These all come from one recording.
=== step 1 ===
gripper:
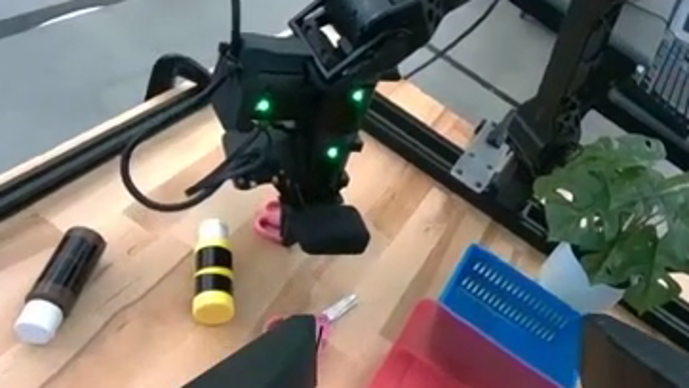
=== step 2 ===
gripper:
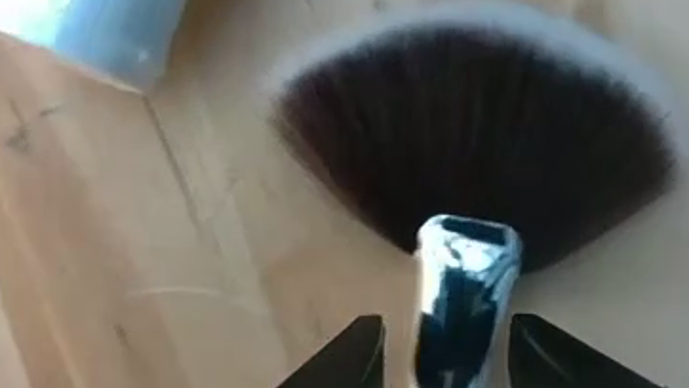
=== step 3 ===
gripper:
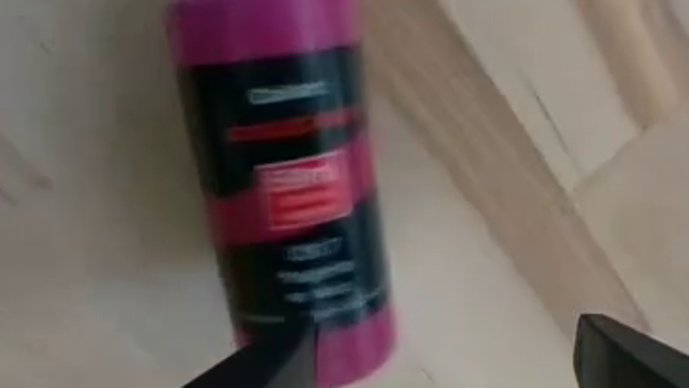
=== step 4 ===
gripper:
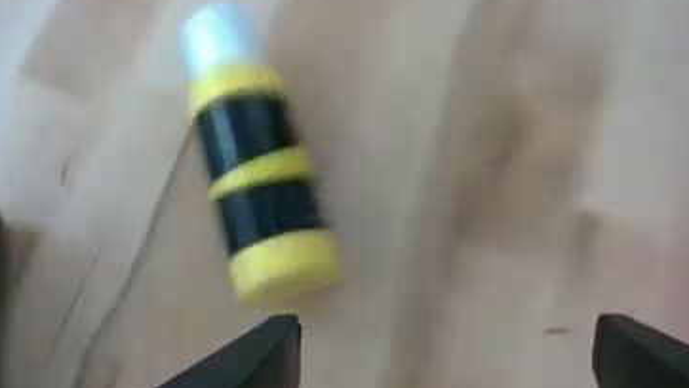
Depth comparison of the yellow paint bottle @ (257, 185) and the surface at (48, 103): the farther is the surface at (48, 103).
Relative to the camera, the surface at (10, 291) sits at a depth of 228 millimetres.
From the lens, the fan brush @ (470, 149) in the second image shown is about 99 millimetres away.
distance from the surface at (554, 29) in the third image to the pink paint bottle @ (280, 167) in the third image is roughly 79 millimetres
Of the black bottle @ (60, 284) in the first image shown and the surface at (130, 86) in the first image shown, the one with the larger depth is the surface at (130, 86) in the first image shown.
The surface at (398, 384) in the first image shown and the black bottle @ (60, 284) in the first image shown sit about 300 millimetres from each other.
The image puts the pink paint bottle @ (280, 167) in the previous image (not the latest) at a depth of 106 millimetres.
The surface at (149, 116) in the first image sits 687 millimetres from the camera.
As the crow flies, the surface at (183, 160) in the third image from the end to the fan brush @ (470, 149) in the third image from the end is 50 millimetres.
